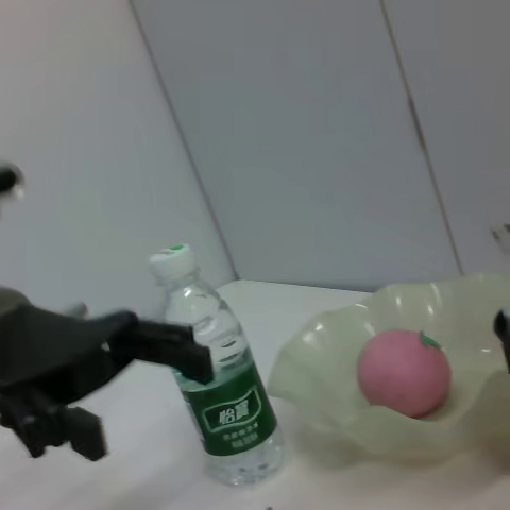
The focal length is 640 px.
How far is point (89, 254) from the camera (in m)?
0.89
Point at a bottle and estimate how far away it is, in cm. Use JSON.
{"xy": [220, 388], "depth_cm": 44.1}
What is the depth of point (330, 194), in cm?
72.2
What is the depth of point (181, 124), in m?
0.92
